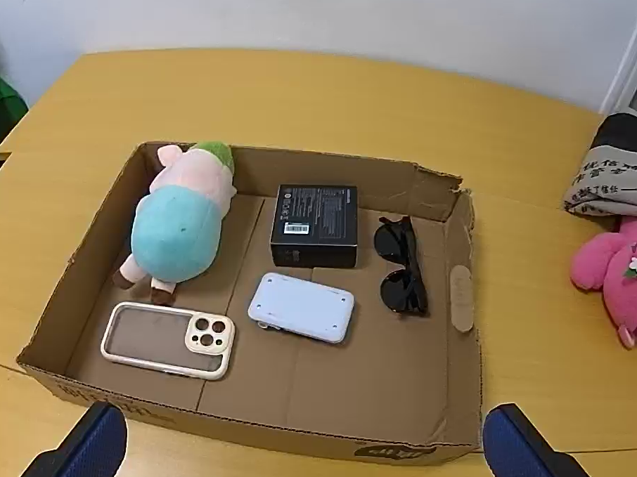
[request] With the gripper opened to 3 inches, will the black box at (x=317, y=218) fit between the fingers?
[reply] No
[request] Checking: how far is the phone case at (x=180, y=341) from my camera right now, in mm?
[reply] Roughly 471 millimetres
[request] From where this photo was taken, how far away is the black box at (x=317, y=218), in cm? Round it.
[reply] Roughly 52 centimetres
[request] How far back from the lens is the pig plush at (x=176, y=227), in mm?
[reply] Roughly 442 millimetres
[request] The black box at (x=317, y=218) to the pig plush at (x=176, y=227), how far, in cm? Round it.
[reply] Roughly 17 centimetres
